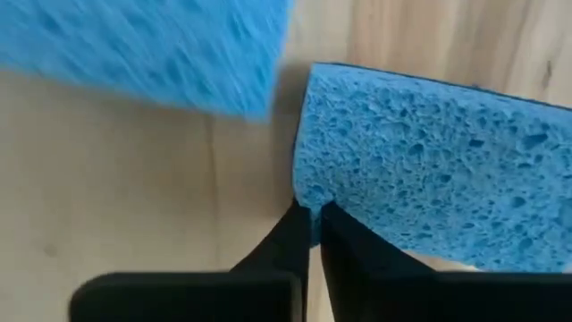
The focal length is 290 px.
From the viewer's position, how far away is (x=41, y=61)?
0.065 meters

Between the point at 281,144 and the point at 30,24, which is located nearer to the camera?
the point at 30,24

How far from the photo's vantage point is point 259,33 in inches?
2.87

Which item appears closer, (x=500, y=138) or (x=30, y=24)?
(x=30, y=24)

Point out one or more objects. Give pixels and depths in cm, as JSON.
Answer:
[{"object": "sponge", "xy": [420, 180], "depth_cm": 9.5}]

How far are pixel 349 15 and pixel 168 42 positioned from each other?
0.162 ft

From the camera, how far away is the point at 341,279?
0.074m

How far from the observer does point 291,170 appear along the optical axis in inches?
3.81

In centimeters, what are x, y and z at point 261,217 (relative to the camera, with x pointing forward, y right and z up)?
(10.1, -0.9, -1.9)

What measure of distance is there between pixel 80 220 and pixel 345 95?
8.7 cm

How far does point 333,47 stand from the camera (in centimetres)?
8.5

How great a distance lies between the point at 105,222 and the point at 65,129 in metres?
0.030

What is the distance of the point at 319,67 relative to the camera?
0.274ft

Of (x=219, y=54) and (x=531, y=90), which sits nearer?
(x=219, y=54)

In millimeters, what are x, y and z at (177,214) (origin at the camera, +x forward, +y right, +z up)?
(93, -35, -17)

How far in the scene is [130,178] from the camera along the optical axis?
8.5cm

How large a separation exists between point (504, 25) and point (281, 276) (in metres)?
0.111

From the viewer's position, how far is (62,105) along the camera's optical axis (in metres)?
0.073
